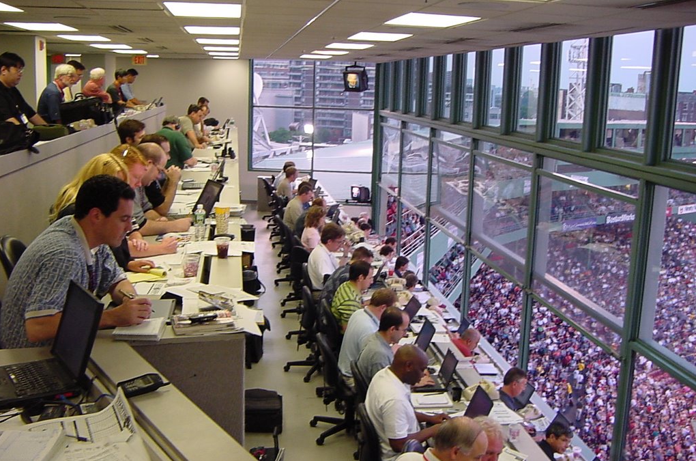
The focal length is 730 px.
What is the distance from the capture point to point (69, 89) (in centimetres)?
1093

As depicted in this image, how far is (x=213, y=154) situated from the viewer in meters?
10.8

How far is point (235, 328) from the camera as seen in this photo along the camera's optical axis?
309 cm

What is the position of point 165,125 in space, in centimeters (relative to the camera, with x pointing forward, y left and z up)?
(982, 245, 141)

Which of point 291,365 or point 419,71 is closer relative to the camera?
point 291,365

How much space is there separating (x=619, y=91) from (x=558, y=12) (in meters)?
2.24

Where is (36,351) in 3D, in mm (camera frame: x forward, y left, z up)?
(2620, 1114, -432)

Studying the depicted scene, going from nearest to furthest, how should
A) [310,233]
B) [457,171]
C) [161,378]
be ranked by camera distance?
[161,378]
[310,233]
[457,171]

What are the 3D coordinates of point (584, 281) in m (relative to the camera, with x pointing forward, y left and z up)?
(6.76, -2.18, -0.47)

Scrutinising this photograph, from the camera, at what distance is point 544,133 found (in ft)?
24.8

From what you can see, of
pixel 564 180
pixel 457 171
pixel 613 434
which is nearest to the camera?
pixel 613 434

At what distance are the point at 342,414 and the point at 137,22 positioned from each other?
394 cm

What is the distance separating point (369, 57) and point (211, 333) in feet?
31.5

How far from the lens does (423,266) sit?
1240cm

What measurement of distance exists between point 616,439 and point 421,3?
3859 millimetres

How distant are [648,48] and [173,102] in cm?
1352

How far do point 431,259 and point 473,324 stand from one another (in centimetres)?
250

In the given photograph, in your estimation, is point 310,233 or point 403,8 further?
point 310,233

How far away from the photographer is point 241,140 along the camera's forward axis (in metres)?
17.7

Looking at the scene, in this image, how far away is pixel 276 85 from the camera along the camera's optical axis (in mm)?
17609

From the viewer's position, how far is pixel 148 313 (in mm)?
2941

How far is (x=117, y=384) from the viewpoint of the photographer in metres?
2.32

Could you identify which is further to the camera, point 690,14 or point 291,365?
point 291,365
